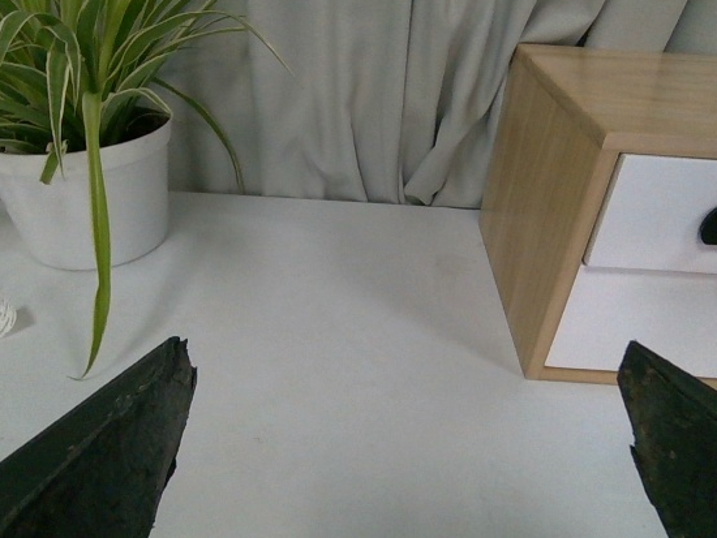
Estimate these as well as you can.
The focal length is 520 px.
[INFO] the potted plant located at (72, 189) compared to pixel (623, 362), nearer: Pixel (623, 362)
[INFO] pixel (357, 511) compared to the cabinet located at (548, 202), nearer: Pixel (357, 511)
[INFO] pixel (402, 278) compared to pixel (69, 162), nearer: Pixel (69, 162)
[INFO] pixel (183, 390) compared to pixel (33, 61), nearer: Pixel (183, 390)
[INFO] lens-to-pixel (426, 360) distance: 17.3 inches
